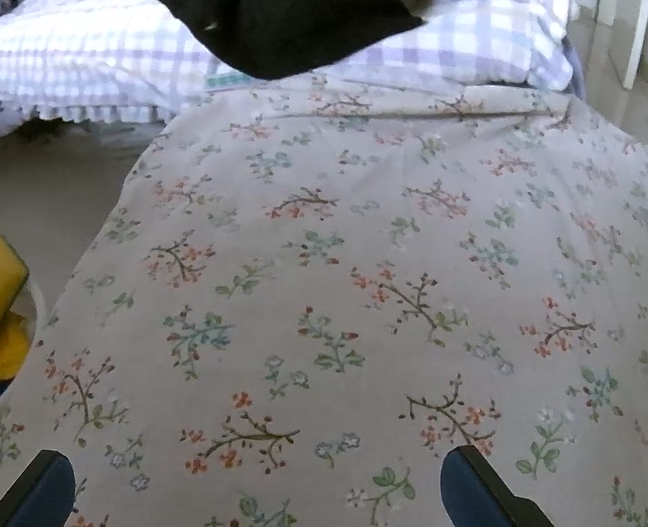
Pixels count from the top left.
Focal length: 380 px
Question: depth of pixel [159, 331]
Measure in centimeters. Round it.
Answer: Approx. 24 centimetres.

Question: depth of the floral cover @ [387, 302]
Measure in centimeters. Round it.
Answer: Approx. 25 centimetres.

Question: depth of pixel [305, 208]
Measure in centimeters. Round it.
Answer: Approx. 31 centimetres.

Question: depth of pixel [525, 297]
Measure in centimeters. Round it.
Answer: Approx. 26 centimetres.

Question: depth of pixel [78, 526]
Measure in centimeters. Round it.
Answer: Approx. 15 centimetres.

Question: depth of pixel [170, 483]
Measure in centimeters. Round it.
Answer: Approx. 17 centimetres.

